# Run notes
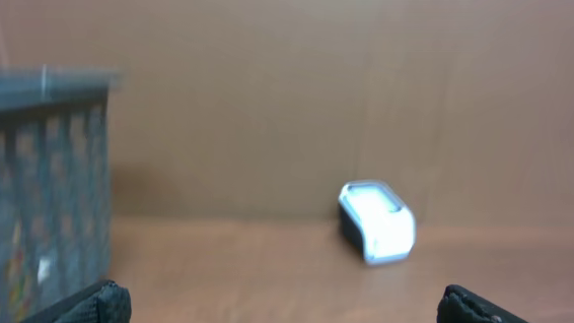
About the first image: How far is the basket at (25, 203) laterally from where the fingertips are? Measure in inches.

7.8 inches left

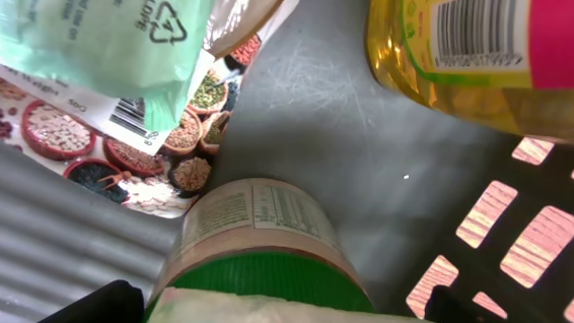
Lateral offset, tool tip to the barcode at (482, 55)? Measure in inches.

1.7 inches right

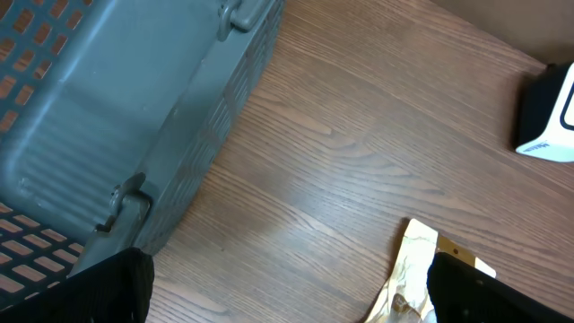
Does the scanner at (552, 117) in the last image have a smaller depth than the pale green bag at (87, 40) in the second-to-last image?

No

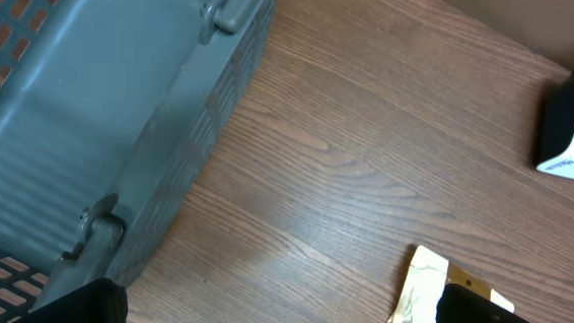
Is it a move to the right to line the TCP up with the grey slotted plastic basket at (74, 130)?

No

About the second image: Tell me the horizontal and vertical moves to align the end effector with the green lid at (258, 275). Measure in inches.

0.2 inches left; 0.7 inches up

